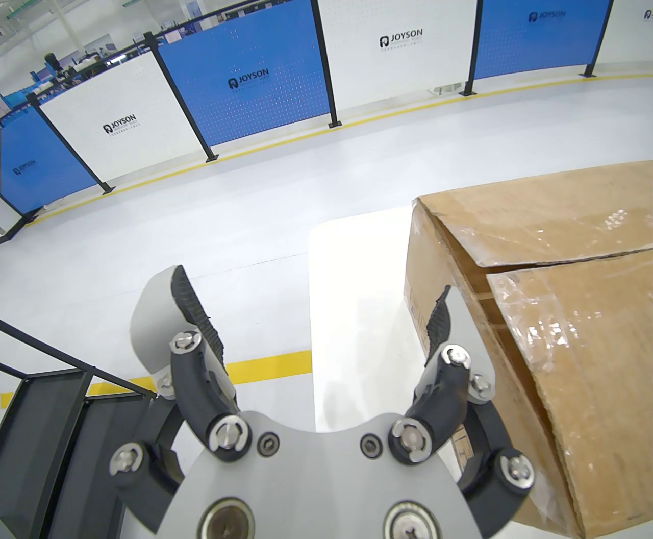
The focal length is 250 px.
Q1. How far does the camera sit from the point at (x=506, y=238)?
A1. About 7.1 in.

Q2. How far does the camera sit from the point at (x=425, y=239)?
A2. About 9.0 in.

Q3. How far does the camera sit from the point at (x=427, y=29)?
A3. About 79.0 in.

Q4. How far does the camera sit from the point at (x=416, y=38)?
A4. About 81.2 in.

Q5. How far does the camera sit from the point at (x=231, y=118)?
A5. About 97.0 in.

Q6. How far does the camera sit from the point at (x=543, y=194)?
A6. About 8.1 in.

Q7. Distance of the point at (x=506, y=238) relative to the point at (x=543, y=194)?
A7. About 3.0 in.

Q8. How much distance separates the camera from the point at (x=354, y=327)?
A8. Roughly 13.0 in.

